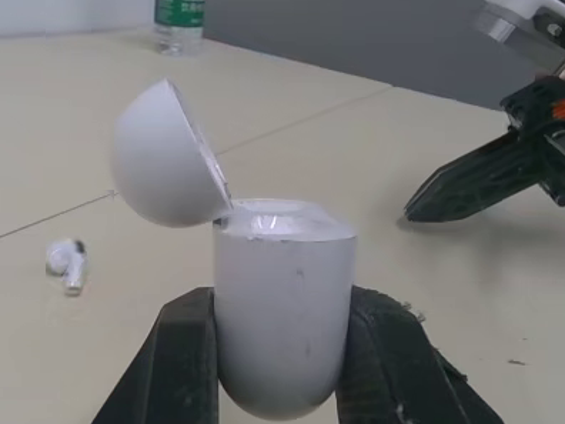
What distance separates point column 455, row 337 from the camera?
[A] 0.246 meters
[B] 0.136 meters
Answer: A
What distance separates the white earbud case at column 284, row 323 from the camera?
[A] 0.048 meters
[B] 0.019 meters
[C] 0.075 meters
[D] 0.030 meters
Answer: C
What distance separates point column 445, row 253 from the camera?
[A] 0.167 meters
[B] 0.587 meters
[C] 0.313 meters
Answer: C
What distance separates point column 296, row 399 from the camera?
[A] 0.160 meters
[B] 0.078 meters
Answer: B
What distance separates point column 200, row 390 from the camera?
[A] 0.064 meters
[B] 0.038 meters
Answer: A
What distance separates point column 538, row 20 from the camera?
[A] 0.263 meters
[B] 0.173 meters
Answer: A
